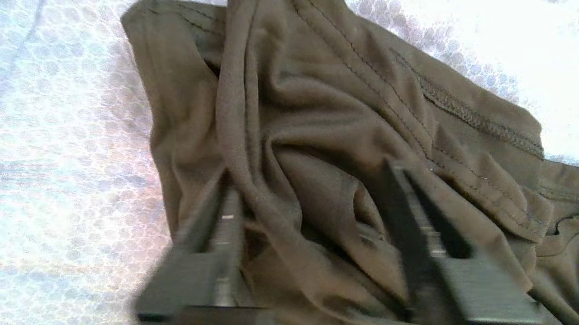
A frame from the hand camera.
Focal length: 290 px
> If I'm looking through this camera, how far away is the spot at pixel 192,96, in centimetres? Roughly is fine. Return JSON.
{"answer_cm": 13}
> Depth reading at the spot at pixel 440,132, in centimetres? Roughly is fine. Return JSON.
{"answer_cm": 15}
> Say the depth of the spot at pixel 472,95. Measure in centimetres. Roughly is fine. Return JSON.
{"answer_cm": 16}
